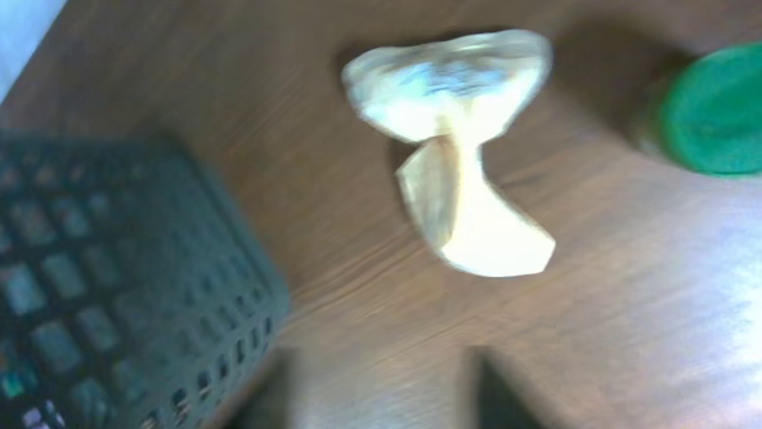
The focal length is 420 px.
### Sighting down the gripper, is the pale bag at x=440, y=93 within 0.03 m of that line? Answer yes or no.
No

### Move the jaws to point at the green-lidded jar at x=724, y=120: how far each way?
Right: 0.170 m; up: 0.027 m

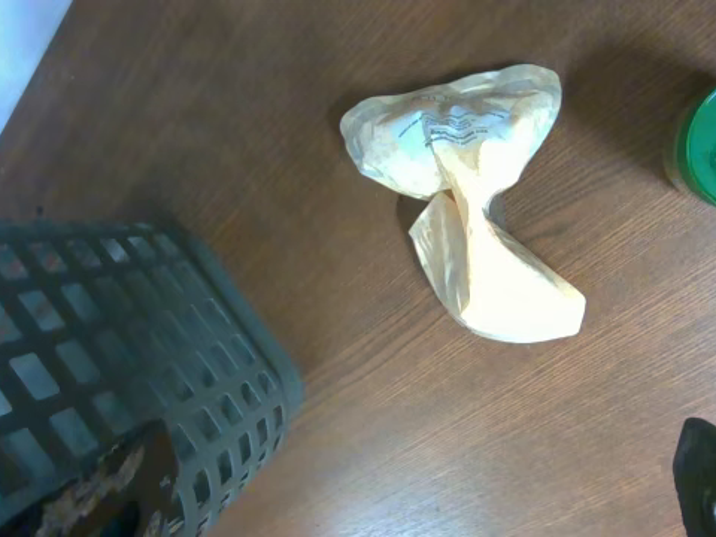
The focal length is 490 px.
### Move the jaws to point at the pale bag at x=442, y=140: how far each way?
Right: 0.006 m; up: 0.023 m

